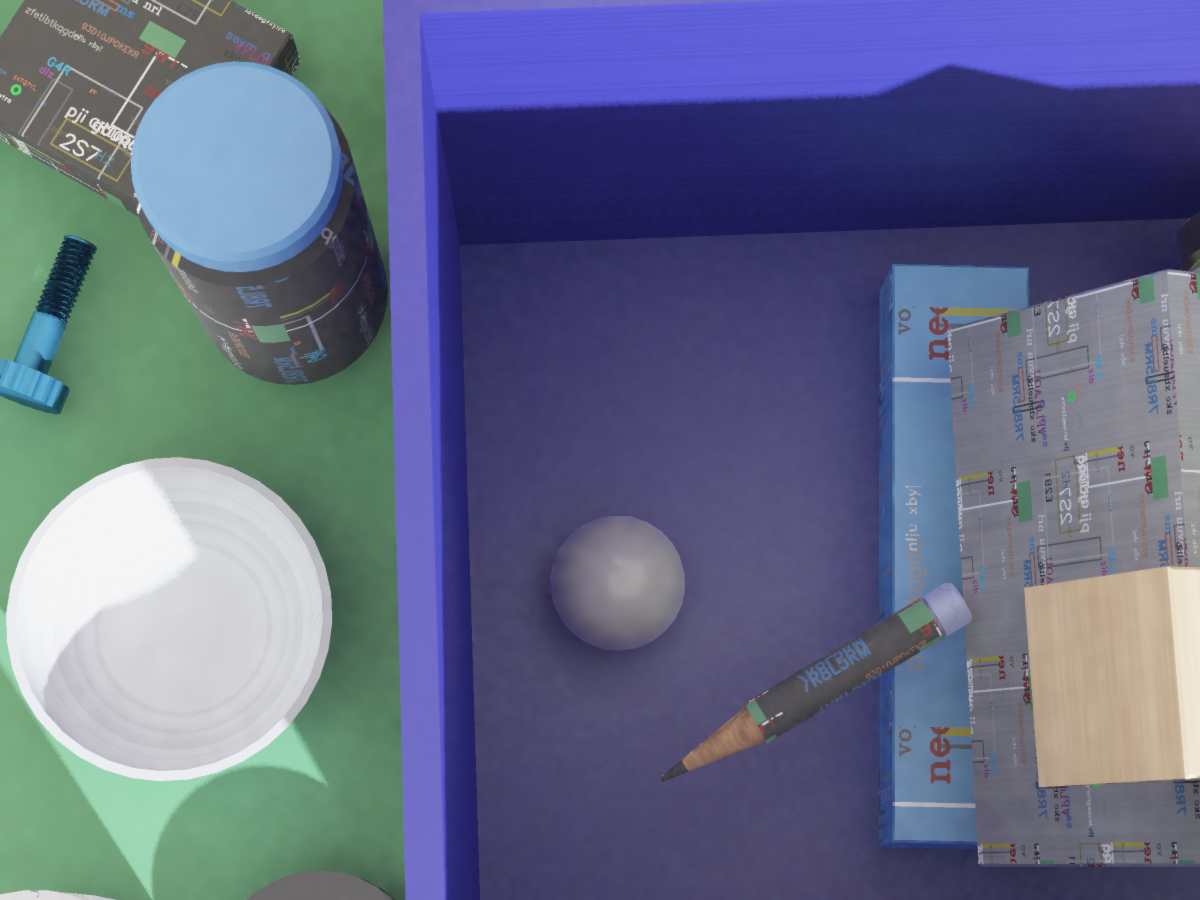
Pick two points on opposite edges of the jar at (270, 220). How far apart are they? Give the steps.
Actual span ≈ 6.0 cm
Edge pixels: (159, 253), (362, 194)
Apparent span = √((362 - 159)² + (253 - 194)²) = 211 px
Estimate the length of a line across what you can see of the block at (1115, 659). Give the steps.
Actual span ≈ 5.2 cm
Edge pixels: (1111, 575), (1121, 782)
Apparent span = √((1121 - 1111)² + (782 - 575)²) = 207 px
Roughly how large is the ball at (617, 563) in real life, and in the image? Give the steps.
Actual span ≈ 4.2 cm
Edge pixels: (617, 516), (617, 649)
Apparent span = 649 - 516 = 133 px
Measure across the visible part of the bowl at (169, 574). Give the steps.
Actual span ≈ 10.1 cm
Edge pixels: (169, 458), (169, 779)
Apparent span = 779 - 458 = 321 px
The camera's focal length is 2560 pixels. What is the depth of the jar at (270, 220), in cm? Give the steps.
Depth = focal length · actual span / apparent span = 2560 · 6.0 / 211 = 72.8 cm
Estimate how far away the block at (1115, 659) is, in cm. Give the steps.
Depth = focal length · actual span / apparent span = 2560 · 5.2 / 207 = 64.3 cm
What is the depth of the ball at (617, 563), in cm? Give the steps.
Depth = focal length · actual span / apparent span = 2560 · 4.2 / 133 = 80.8 cm
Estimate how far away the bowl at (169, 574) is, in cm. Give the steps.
Depth = focal length · actual span / apparent span = 2560 · 10.1 / 321 = 80.5 cm
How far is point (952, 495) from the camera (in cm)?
80.4
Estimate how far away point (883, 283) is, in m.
0.843
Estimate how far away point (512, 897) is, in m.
0.817
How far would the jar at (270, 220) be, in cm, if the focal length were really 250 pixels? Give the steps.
Depth = focal length · actual span / apparent span = 250 · 6.0 / 211 = 7.1 cm
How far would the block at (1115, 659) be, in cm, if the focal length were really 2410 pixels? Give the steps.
Depth = focal length · actual span / apparent span = 2410 · 5.2 / 207 = 60.5 cm
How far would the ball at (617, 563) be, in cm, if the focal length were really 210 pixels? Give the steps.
Depth = focal length · actual span / apparent span = 210 · 4.2 / 133 = 6.6 cm
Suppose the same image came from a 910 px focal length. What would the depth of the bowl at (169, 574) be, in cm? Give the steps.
Depth = focal length · actual span / apparent span = 910 · 10.1 / 321 = 28.6 cm
